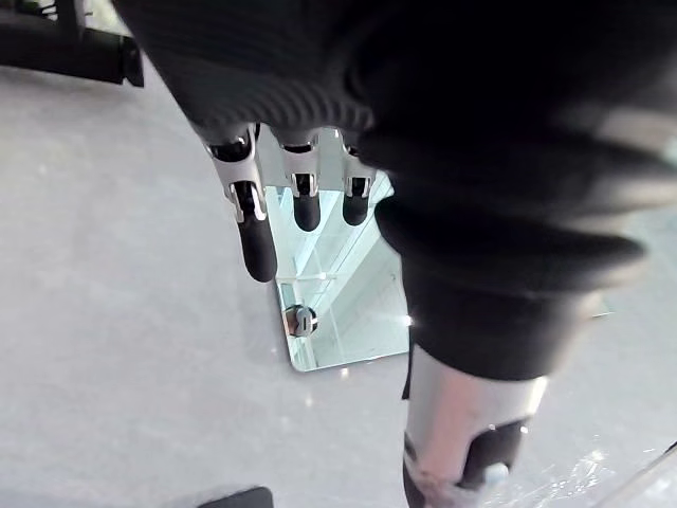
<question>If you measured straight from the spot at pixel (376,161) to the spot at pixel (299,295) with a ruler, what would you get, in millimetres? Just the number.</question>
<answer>301</answer>
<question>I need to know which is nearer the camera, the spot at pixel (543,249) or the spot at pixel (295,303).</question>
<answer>spot at pixel (543,249)</answer>
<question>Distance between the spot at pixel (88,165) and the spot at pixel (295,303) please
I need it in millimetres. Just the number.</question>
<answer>259</answer>
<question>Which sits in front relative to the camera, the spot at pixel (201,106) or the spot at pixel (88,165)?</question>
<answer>spot at pixel (201,106)</answer>
